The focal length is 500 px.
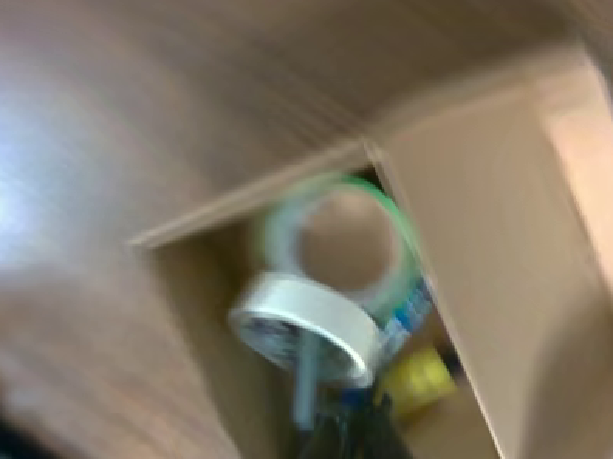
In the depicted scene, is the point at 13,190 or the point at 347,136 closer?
the point at 347,136

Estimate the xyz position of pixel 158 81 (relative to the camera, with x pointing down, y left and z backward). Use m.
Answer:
(-0.101, 0.099, -0.356)

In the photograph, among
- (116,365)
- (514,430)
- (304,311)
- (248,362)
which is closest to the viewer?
(514,430)

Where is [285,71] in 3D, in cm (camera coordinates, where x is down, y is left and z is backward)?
(-10.4, 1.3, -33.8)

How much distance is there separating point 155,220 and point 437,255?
214mm

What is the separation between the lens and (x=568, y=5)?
29.9 cm

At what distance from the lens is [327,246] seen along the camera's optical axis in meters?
0.348

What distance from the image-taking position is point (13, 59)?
0.373m

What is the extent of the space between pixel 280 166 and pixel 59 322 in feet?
0.686

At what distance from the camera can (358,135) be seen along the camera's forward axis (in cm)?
33.4

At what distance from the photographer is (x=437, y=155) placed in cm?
25.6

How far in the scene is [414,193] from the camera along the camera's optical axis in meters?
0.244

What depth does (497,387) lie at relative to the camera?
0.247m

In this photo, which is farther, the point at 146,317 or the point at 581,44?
the point at 146,317

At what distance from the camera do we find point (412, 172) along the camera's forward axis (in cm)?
24.6

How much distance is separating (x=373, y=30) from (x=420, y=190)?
13.4 centimetres

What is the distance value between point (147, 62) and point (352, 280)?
20.3 cm

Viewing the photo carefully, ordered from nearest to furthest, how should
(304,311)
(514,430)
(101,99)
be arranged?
(514,430), (304,311), (101,99)

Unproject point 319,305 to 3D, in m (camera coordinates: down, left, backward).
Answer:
(0.044, -0.008, -0.289)

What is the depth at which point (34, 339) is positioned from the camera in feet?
1.324

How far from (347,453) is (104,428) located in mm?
385

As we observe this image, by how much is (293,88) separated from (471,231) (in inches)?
6.14
